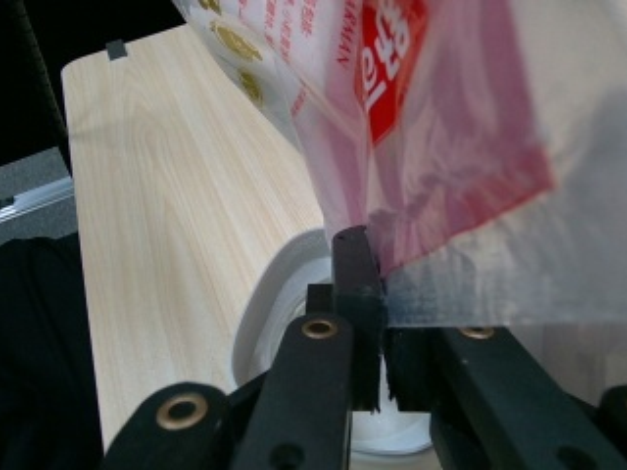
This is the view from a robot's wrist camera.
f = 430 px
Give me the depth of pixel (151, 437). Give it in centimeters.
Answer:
5.5 centimeters
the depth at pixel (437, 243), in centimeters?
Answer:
8.1 centimeters
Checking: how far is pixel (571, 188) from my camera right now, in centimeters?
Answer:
6.0 centimeters
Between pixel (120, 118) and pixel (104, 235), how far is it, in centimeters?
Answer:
15.6 centimeters
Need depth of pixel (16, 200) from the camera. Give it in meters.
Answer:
1.304 meters
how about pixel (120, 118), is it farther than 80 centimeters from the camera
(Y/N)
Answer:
N
